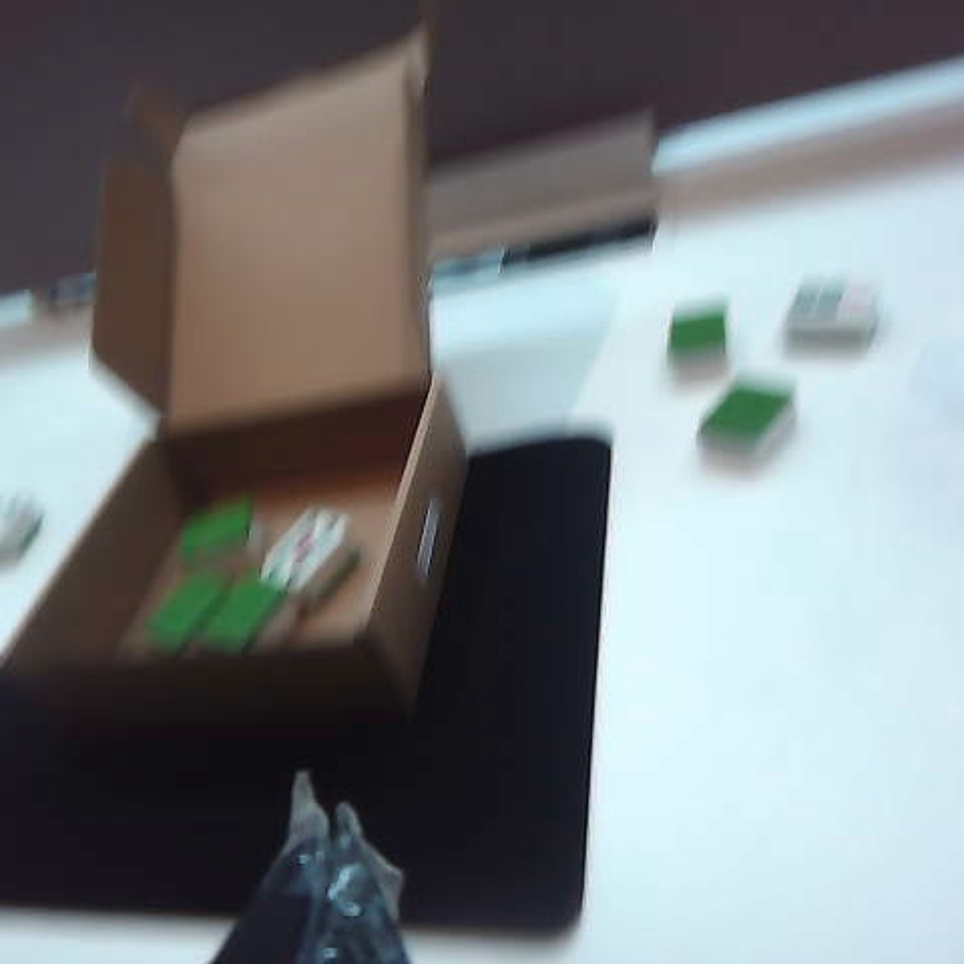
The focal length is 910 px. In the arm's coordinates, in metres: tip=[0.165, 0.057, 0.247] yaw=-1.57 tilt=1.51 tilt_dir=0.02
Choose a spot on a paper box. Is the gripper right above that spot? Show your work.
Paper box: at (412, 565)
Where the gripper would land: below the image
Offset right in the image ≈ -0.064 m
Offset up in the image ≈ 0.274 m
Image right, in the arm's axes = (cos(yaw), sin(yaw)) = (cos(-1.57), sin(-1.57)) = (0.001, -1.000)
Image up, in the arm's axes = (-sin(yaw), cos(yaw)) = (1.000, 0.001)
Move = offset right × image right + offset up × image up = -0.064 × (0.001, -1.000) + 0.274 × (1.000, 0.001) = (0.274, 0.064) m
Target = tip + move = (0.165, 0.057) + (0.274, 0.064) = (0.439, 0.121) m
Length of the move = √(0.274² + 0.064²) = 0.281 m
Lined up (within 0.02 m)? 0.281 ≥ 0.02, so no
